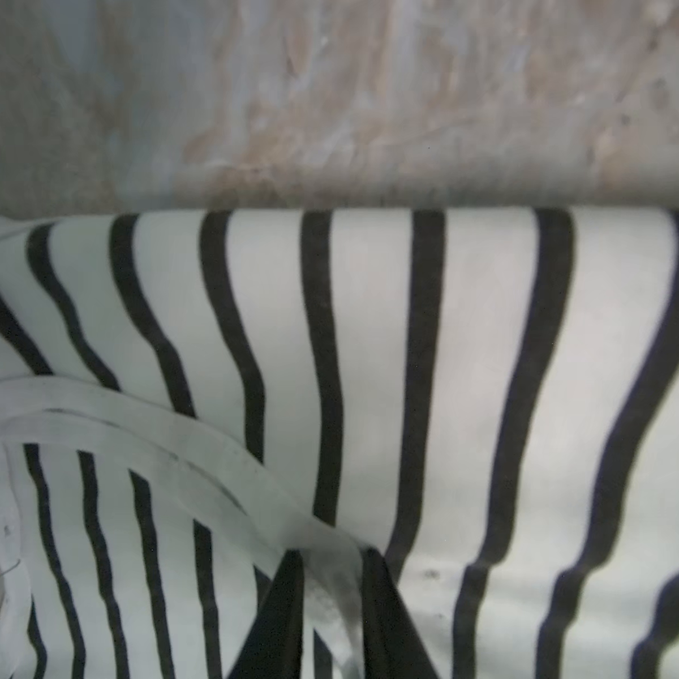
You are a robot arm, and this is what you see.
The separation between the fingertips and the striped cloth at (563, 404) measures 0.066 m.
